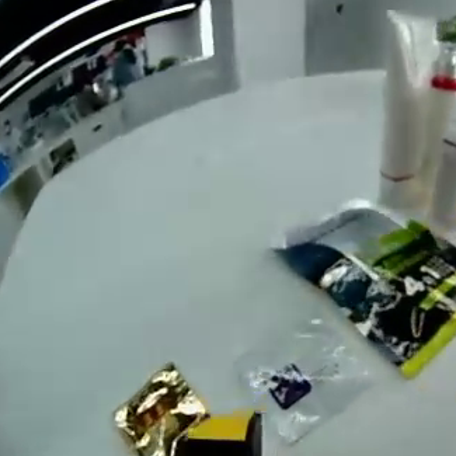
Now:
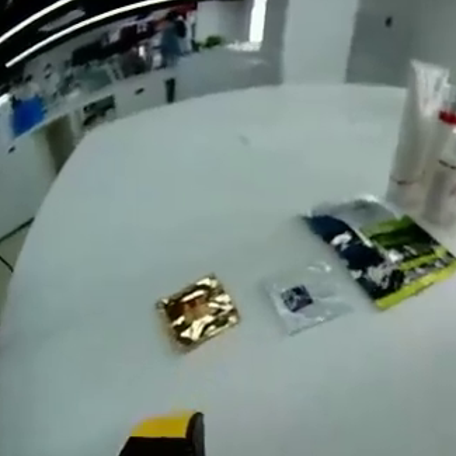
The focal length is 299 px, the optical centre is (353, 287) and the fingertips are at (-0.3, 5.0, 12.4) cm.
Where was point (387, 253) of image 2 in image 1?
[402, 283]
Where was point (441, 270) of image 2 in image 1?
out of view
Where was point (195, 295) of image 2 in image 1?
[155, 399]
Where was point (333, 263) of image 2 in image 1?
[330, 315]
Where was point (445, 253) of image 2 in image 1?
out of view
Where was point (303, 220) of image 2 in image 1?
[278, 256]
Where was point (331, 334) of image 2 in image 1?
[346, 435]
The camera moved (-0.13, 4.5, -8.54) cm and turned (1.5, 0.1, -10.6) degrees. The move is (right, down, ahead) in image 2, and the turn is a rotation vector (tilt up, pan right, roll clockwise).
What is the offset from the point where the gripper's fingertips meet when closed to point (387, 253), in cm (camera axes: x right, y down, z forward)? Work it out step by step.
Same point in image 1: (402, 283)
Lens distortion: small
With the camera's turn undone = (402, 283) rotated by (-1.5, -0.1, 10.6) degrees = (401, 300)
Disparity in y = 300 - 253 = 47 px
Pixels from centre = 300 - 287 = 13 px
Depth = (focal length × move down - pixels from centre × move ahead) / disparity = (299 × 4.5 - 13 × (-8.54)) / 47 = (1345.5 - (-111.02)) / 47 = 1456.52 / 47 = 31.0 cm
Right of the camera ≈ 3.7 cm
Down from the camera ≈ -3.6 cm
From the fingertips = (right, down, depth) - fingertips = (3.7, -3.6, 31.0) - (-0.3, 5.0, 12.4) = (4.0, -8.6, 18.6) cm
Would closing now pinch that exact spot? no
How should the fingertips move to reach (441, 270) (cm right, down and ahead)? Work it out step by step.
Same point in image 1: out of view, so can't triangulate
Depth by eye ≈ 29.8 cm
Right of the camera ≈ 9.1 cm
Down from the camera ≈ -1.8 cm
From the fingertips = (right, down, depth) - fingertips = (9.1, -1.8, 29.8) - (-0.3, 5.0, 12.4) = (9.4, -6.8, 17.4) cm
Would closing now pinch that exact spot? no
